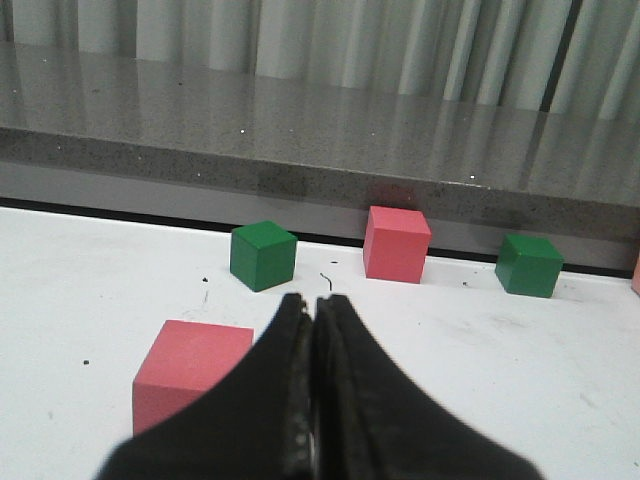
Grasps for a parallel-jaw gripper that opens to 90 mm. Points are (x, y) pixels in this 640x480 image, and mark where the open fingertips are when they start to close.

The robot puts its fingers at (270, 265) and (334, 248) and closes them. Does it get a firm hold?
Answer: No

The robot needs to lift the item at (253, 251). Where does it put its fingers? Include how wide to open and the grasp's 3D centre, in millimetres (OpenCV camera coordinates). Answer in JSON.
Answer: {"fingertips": [[217, 255], [306, 266]], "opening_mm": 90, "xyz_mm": [-59, 44, 495]}

